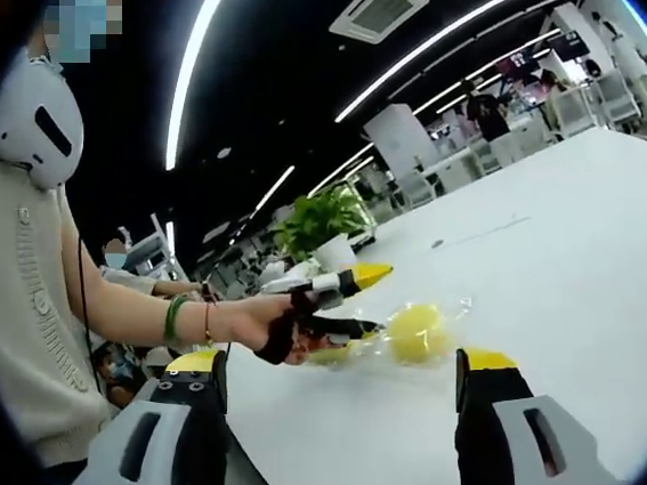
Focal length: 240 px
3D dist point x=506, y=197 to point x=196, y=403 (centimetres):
71.8
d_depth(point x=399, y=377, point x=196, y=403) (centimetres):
18.4
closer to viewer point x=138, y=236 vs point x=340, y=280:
point x=340, y=280
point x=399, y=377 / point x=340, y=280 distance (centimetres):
14.2
